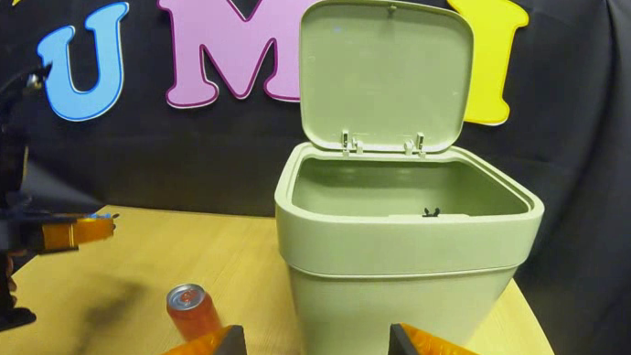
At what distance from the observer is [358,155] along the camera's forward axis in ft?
1.056

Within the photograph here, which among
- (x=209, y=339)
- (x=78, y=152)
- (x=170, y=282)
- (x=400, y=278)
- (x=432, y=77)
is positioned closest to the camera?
(x=209, y=339)

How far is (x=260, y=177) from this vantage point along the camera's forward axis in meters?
0.628

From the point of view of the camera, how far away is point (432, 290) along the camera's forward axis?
0.174 metres

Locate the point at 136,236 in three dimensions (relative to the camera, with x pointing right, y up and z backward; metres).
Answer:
(-0.447, -0.155, -0.623)

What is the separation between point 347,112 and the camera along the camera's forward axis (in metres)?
0.311

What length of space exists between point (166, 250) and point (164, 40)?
1.630ft

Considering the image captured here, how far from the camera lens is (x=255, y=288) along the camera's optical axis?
475mm

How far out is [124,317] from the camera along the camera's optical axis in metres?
0.366

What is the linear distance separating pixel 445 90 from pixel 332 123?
13.3 centimetres

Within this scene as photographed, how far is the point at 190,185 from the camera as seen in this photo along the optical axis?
2.184ft

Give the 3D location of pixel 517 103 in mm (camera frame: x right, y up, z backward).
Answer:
(382, 172, -452)

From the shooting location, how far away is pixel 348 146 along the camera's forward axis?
328mm

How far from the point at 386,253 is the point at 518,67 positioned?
51.0cm

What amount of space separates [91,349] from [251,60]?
613 millimetres

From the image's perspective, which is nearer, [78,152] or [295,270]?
[295,270]

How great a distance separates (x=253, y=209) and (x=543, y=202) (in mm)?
707

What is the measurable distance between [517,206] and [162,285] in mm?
562

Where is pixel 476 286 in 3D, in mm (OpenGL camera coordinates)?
(116, -85, -173)

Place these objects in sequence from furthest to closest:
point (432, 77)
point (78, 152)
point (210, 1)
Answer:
1. point (78, 152)
2. point (210, 1)
3. point (432, 77)

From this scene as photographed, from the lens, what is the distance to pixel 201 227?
67.8 cm

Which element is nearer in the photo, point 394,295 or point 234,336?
point 234,336

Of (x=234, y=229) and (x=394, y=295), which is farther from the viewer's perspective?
(x=234, y=229)
